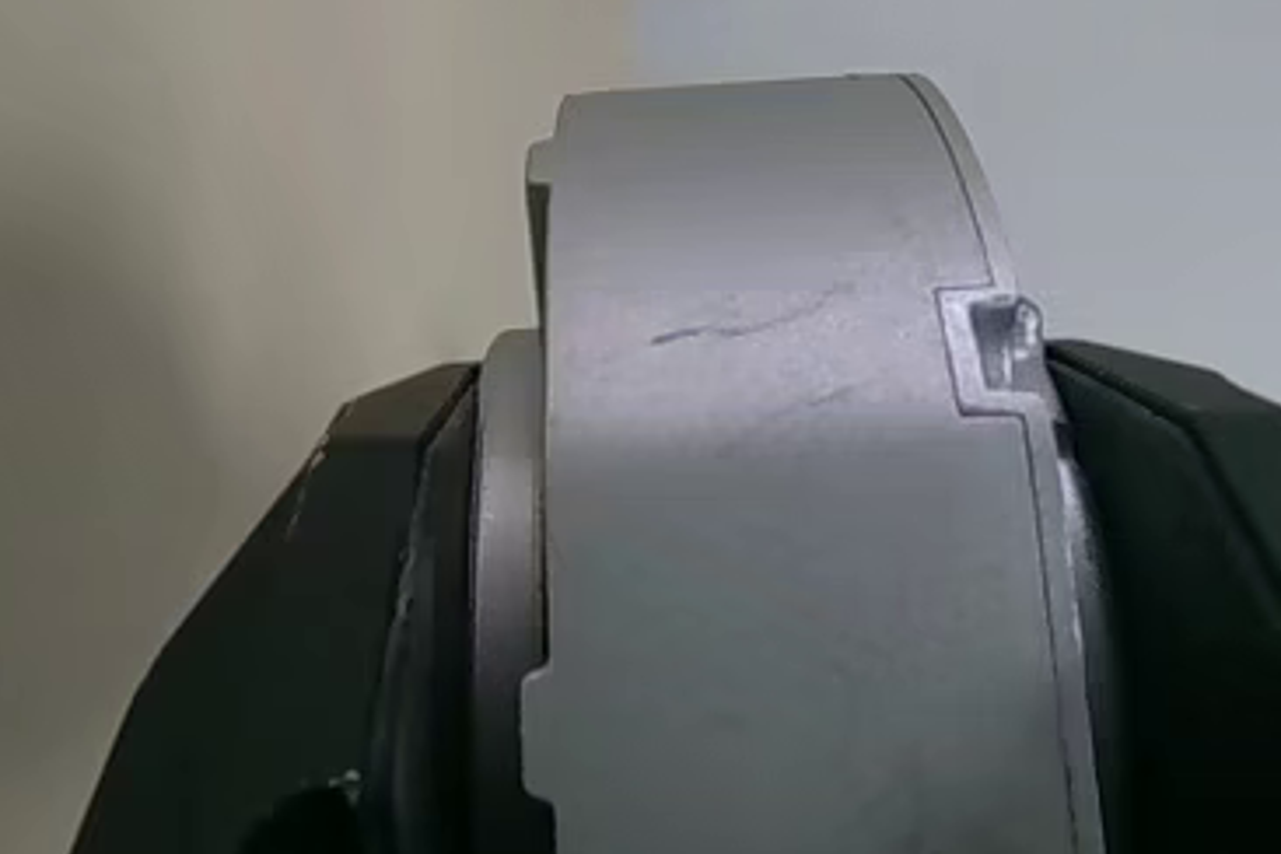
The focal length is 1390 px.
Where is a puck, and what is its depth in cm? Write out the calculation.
Pixel: (785, 726)
Edge pixels: (544, 608), (1082, 540)
Span in pixels = √((1082 - 544)² + (608 - 540)²) = 542 px
Physical span ≈ 2.9 cm
Distance from the camera = focal length · physical span / span in pixels = 1390 · 2.9 / 542 = 7.4 cm
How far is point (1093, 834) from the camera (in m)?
0.07
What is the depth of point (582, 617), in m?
0.07
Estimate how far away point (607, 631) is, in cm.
7.0
